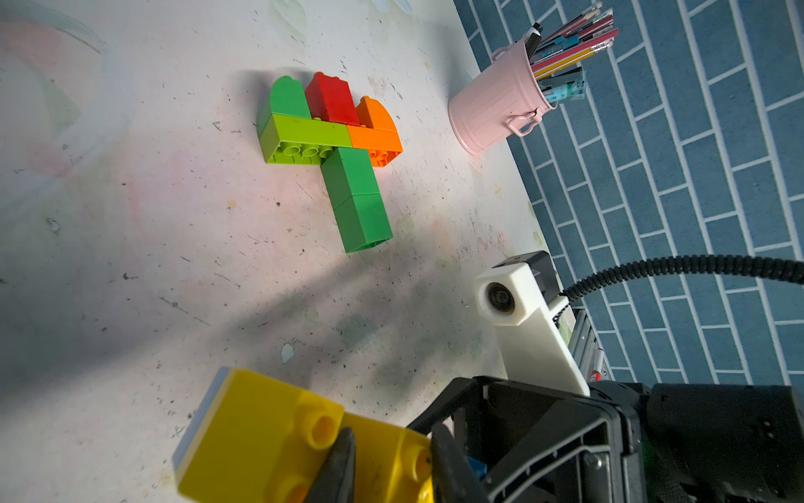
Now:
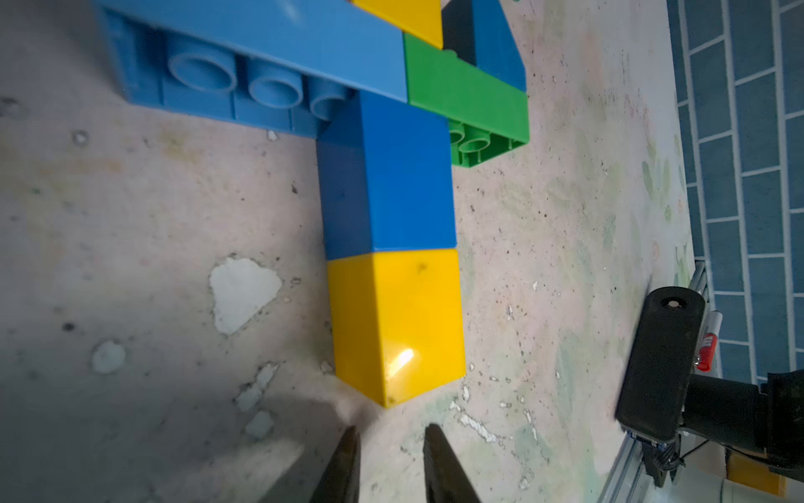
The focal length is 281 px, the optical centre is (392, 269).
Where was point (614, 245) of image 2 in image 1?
[481, 354]
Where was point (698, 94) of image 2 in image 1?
[548, 195]
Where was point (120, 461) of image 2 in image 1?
out of view
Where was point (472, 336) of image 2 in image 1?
hidden
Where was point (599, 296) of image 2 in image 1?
hidden
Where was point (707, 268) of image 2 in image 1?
[588, 315]
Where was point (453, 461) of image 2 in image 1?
on the gripper
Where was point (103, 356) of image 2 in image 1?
out of view
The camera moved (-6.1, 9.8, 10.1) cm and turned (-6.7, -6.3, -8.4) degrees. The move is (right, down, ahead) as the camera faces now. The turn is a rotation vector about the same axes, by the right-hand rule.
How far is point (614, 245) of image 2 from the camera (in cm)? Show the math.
Same point in image 1: (481, 354)
Lens distortion: small
Corrected for the turn = (481, 354) rotated by (6.7, 6.3, 8.4) degrees = (502, 336)
Disparity in x = 502 - 614 = -112 px
Pixels from centre = 502 - 392 = 110 px
Depth = (focal length · move right - pixels from centre · move ahead) / disparity = (281 · (-6.1) - 110 · 10.1) / (-112) = (-1714.1 - 1111) / (-112) = -2825.1 / (-112) = 25.2 cm
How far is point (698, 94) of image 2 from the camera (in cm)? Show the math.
Same point in image 1: (548, 195)
Lens distortion: small, but non-square pixels can throw off triangulation
Estimated depth ≈ 44.5 cm
